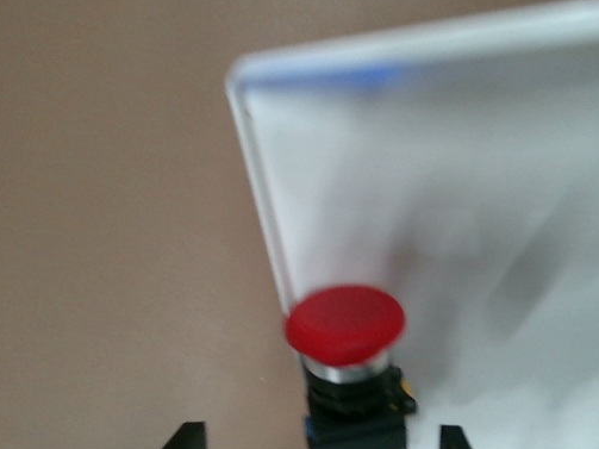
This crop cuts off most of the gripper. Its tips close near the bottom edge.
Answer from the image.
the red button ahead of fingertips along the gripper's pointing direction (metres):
0.08
